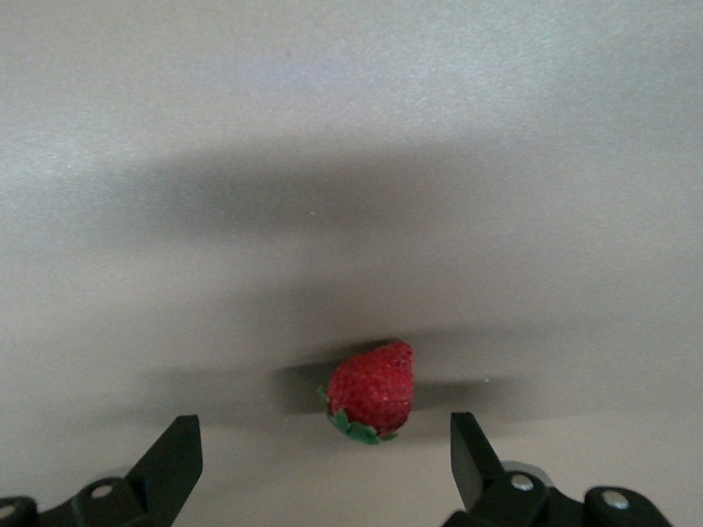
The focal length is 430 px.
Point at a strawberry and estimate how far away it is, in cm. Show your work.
Location: (367, 397)
Endpoints: (328, 413), (412, 383)
Apparent size = √((412 - 328)² + (413 - 383)²) = 89 px
Real size ≈ 3.1 cm
Distance from the camera = focal length × real size / apparent size = 430 × 3.1 / 89 = 15.0 cm
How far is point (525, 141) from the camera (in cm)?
13.6
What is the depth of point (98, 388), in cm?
17.8
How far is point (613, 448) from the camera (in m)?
0.167
